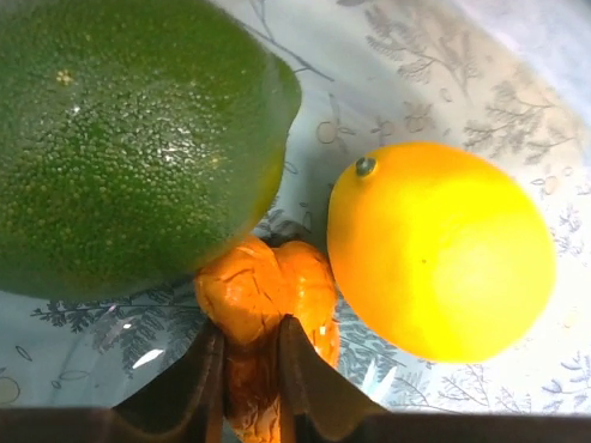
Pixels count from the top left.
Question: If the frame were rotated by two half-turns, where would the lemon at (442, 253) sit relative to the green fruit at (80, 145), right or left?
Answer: Right

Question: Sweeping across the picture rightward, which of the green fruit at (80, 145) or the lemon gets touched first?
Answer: The green fruit

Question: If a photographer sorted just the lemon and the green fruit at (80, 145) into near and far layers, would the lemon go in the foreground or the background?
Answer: The background

